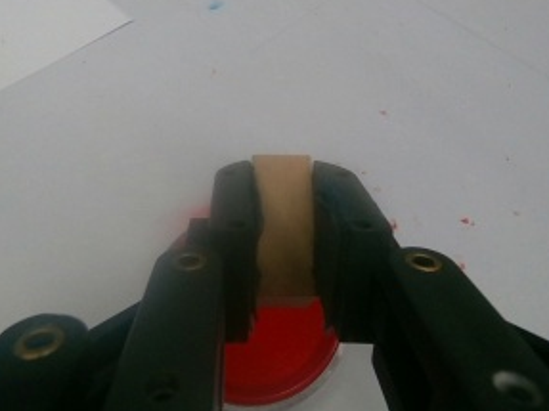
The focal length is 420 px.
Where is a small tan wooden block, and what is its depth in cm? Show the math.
Location: (280, 171)
Opposite edges: (282, 156), (288, 305)
Size in pixels = √((288 − 282)² + (305 − 156)²) = 149 px
Real size ≈ 3.6 cm
Distance from the camera = focal length × real size ÷ size in pixels = 420 × 3.6 ÷ 149 = 10.1 cm
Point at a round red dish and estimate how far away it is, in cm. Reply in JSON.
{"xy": [274, 364], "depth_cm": 15.3}
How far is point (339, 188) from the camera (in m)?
0.09
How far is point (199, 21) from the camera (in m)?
0.26
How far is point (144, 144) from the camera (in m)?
0.21
